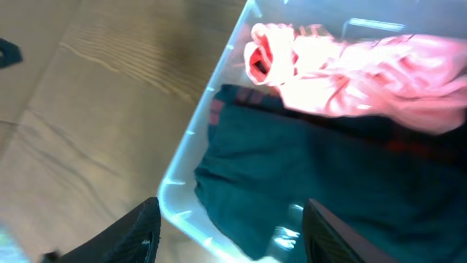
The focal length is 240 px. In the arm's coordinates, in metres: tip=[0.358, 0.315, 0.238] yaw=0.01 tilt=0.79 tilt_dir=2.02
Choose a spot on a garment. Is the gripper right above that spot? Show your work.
Garment: pixel (278, 161)
Where the gripper would land: (285, 207)
Offset right in the picture ≈ -0.004 m
Offset up in the picture ≈ 0.038 m
Picture right, in the arm's axes = (cos(yaw), sin(yaw)) = (cos(0.01), sin(0.01)) = (1.000, 0.010)
Picture up, in the arm's axes = (-sin(yaw), cos(yaw)) = (-0.010, 1.000)
Move = offset right × picture right + offset up × picture up = -0.004 × (1.000, 0.010) + 0.038 × (-0.010, 1.000) = (-0.004, 0.038) m
New position = tip + move = (0.358, 0.315) + (-0.004, 0.038) = (0.354, 0.353) m
Length of the move = √((-0.004)² + 0.038²) = 0.038 m
Lined up (within 0.02 m)? 0.038 ≥ 0.02, so no
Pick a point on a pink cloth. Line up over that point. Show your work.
Pink cloth: pixel (395, 77)
Where the gripper would land: (285, 207)
Offset right in the picture ≈ 0.092 m
Offset up in the picture ≈ 0.101 m
Picture right, in the arm's axes = (cos(yaw), sin(yaw)) = (cos(0.01), sin(0.01)) = (1.000, 0.010)
Picture up, in the arm's axes = (-sin(yaw), cos(yaw)) = (-0.010, 1.000)
Move = offset right × picture right + offset up × picture up = 0.092 × (1.000, 0.010) + 0.101 × (-0.010, 1.000) = (0.091, 0.102) m
New position = tip + move = (0.358, 0.315) + (0.091, 0.102) = (0.449, 0.417) m
Length of the move = √(0.091² + 0.102²) = 0.137 m
Lined up to begin with (within 0.02 m)? 0.137 ≥ 0.02, so no
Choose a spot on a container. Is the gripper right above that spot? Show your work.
Container: pixel (360, 19)
Where the gripper would land: (285, 207)
Offset right in the picture ≈ 0.080 m
Offset up in the picture ≈ 0.180 m
Picture right, in the arm's axes = (cos(yaw), sin(yaw)) = (cos(0.01), sin(0.01)) = (1.000, 0.010)
Picture up, in the arm's axes = (-sin(yaw), cos(yaw)) = (-0.010, 1.000)
Move = offset right × picture right + offset up × picture up = 0.080 × (1.000, 0.010) + 0.180 × (-0.010, 1.000) = (0.078, 0.181) m
New position = tip + move = (0.358, 0.315) + (0.078, 0.181) = (0.436, 0.496) m
Length of the move = √(0.078² + 0.181²) = 0.197 m
Lined up (within 0.02 m)? 0.197 ≥ 0.02, so no
